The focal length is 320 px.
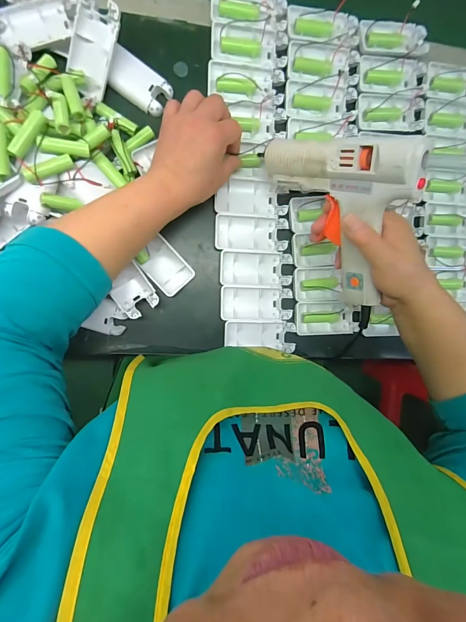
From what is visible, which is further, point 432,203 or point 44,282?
point 432,203

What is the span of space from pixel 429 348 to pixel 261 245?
0.230 metres

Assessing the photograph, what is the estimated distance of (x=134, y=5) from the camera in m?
0.384

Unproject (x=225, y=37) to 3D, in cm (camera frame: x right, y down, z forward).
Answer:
(-0.9, -33.2, 39.1)

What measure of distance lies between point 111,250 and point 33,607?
0.833 feet

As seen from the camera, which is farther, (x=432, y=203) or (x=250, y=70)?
(x=432, y=203)

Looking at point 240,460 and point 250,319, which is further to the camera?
point 250,319

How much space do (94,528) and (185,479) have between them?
61 millimetres

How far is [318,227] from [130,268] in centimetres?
22.4

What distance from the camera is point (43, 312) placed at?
0.268 metres

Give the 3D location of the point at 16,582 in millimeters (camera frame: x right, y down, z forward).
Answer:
(-109, 137, 162)

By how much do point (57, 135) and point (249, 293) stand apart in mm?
276

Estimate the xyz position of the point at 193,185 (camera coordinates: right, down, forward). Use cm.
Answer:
(-4.2, -13.1, 33.8)

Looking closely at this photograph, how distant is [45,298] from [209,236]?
0.211m

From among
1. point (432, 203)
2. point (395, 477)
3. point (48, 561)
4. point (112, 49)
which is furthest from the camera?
point (432, 203)

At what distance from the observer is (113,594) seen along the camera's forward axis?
171 mm

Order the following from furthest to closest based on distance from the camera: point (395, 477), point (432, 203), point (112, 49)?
point (432, 203)
point (112, 49)
point (395, 477)

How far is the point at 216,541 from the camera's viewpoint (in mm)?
197

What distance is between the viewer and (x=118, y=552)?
18.5cm

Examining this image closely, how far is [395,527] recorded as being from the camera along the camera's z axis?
0.704 ft

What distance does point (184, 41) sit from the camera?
0.401 meters

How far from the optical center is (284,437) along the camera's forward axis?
0.931ft

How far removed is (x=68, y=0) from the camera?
0.348m
